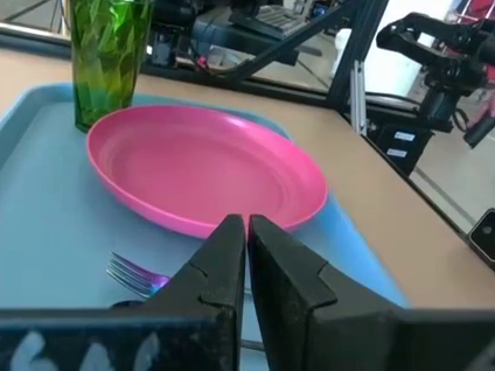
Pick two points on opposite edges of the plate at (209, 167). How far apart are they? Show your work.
Physical size: about 23.3 cm
Edge pixels: (86, 141), (322, 205)
Size in the image = sqrt((322 - 86)^2 + (205 - 141)^2) = 245 px
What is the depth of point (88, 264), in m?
0.278
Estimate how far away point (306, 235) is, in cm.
37.1
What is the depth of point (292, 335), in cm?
6.6
